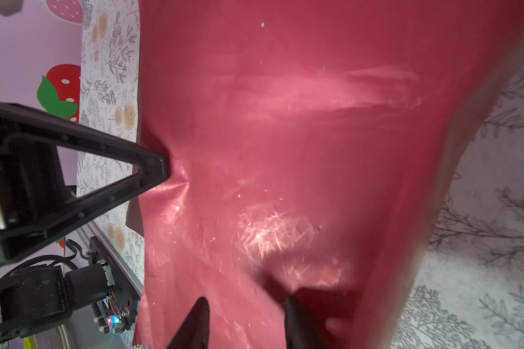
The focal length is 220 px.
**What move in the plane normal to the approach direction makes the tool tip face the red paper @ column 316, row 108 head-on? A rough figure will do. Reply in plain English.**
Move 3 cm to the right and 8 cm up to align with the red paper @ column 316, row 108.

**How far past the fingertips, in the pointing direction, is the red paper @ column 316, row 108? A rough figure will do. Reply in plain English.**
Roughly 2 cm.

